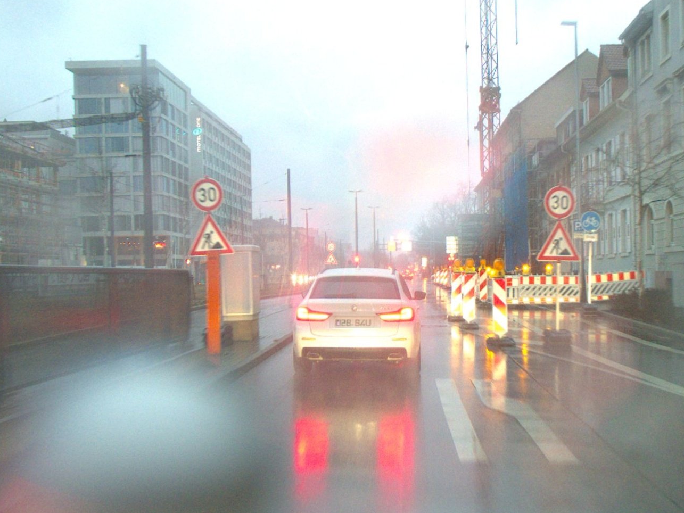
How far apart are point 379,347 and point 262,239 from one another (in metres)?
5.50

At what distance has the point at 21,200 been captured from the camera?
35129 millimetres

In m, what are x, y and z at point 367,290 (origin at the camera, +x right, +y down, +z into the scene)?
(0.34, 0.43, 11.21)

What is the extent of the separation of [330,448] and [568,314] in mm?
19928

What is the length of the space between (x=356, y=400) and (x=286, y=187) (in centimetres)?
596

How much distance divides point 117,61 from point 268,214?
143 inches

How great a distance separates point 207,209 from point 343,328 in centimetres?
570

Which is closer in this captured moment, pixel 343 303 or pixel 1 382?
pixel 1 382

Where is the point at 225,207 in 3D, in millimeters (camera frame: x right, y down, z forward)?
(-2124, -855, 16015)

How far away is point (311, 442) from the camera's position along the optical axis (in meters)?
11.1

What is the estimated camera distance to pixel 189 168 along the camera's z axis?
15.9m

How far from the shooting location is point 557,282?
95.8ft

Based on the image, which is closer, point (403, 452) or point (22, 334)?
point (22, 334)

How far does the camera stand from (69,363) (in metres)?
7.58

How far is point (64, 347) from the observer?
24.7 ft

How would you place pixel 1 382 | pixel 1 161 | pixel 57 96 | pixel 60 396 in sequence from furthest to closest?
pixel 1 161 → pixel 57 96 → pixel 60 396 → pixel 1 382

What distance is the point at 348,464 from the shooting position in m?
10.9

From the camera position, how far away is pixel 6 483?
228 inches

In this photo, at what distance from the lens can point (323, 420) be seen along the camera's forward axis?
434 inches

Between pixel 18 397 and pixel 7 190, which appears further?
pixel 7 190

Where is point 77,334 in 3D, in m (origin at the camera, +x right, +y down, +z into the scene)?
(-2.34, 0.67, 7.85)

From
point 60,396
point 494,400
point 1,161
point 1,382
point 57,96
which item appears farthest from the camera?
point 1,161

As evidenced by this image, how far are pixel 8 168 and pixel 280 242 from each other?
73.5 feet
